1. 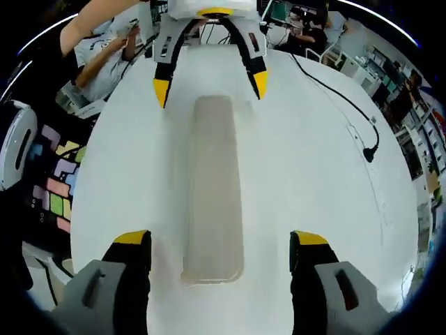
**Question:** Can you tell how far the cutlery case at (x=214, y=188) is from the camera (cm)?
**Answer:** ~16.9 cm.

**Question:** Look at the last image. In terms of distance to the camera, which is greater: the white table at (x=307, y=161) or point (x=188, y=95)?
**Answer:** Point (x=188, y=95).

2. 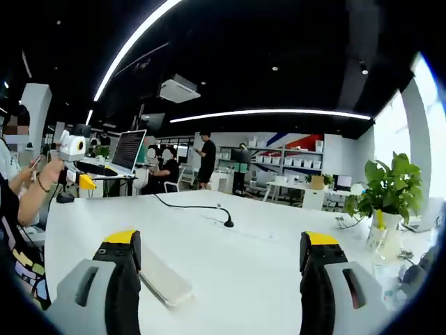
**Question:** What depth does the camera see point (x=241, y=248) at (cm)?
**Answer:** ~36.7 cm.

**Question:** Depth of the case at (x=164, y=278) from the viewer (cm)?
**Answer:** ~20.4 cm.

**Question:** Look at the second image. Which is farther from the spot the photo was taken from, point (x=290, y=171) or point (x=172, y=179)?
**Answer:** Point (x=290, y=171).

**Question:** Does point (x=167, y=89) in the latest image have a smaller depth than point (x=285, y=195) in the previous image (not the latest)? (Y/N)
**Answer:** N.

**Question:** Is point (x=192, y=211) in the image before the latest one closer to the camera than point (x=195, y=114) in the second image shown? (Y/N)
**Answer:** Y.

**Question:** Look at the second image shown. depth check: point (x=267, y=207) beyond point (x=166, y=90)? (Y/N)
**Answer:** N.

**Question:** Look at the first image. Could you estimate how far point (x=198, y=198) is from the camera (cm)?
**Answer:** ~16.2 cm.

